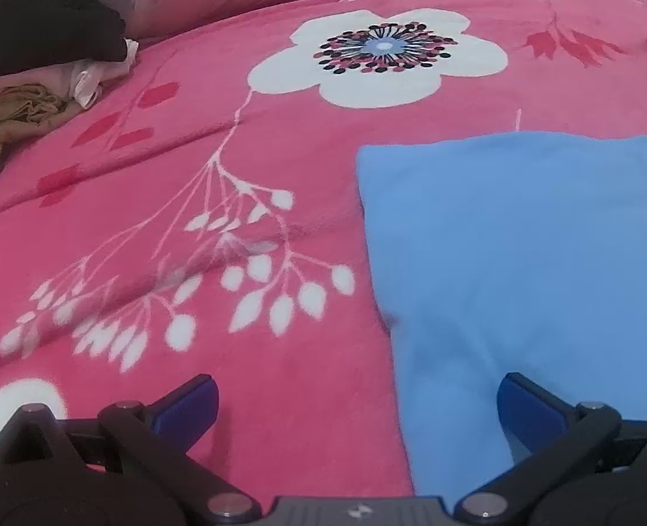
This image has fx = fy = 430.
Prompt: 5 inches — is the spot at (104, 258) closer than that to the camera? Answer yes or no.
Response: No

Prompt: How long would a straight line from the spot at (438, 13) to the spot at (104, 258) be, in inches?
Response: Approx. 17.4 inches

Prompt: Tell me the distance between the camera and the spot at (461, 458). I need it in inches.
Response: Approx. 4.9 inches

Prompt: Depth check: is the spot at (438, 13) in front of the spot at (339, 329) from the camera's point of view? Answer yes or no.
Response: No

Prompt: The spot at (583, 190) — depth, in inches?
Response: Approx. 7.5 inches

Prompt: Work out how far the spot at (204, 221) is from the camera's viewpoint. I need it in inches.
Response: Approx. 9.8 inches

Prompt: Give me the range from the camera to the spot at (607, 367). I need it in inches.
Response: Approx. 5.1 inches

